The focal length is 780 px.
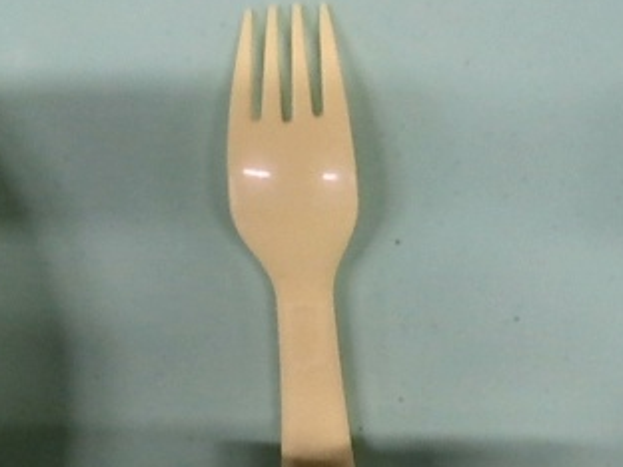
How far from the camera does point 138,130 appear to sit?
164mm

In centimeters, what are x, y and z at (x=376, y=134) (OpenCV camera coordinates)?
(1.3, -2.0, 15.8)

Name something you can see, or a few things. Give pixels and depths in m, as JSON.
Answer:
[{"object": "fork", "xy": [298, 250], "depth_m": 0.153}]

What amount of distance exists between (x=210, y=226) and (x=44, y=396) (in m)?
0.055

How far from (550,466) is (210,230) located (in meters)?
0.089

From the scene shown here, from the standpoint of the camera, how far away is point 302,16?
0.509ft

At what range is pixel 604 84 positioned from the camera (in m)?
0.150

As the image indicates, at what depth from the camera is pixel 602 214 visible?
0.155m

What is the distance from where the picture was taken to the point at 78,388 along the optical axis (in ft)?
0.574

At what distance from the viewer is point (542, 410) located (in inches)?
6.40

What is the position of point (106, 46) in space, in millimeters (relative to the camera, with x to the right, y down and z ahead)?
(-42, -38, 162)

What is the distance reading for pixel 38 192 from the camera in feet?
0.553

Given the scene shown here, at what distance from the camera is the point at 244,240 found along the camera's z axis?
15.5 centimetres

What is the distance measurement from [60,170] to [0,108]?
0.018m

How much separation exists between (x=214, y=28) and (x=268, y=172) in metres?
0.032
